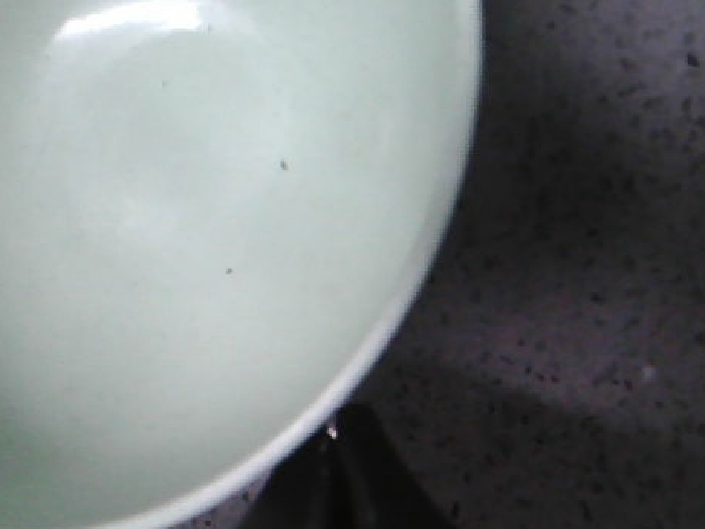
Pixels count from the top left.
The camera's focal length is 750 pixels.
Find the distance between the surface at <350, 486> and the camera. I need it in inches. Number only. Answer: 3.5
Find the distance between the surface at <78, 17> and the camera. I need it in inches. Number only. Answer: 6.0
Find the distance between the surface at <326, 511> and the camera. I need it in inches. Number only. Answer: 3.4
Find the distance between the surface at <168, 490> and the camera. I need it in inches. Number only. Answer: 4.2
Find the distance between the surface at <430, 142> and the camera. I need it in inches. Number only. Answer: 4.3
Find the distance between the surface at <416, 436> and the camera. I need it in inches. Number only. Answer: 5.7
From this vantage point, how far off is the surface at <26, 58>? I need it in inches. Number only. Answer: 6.0
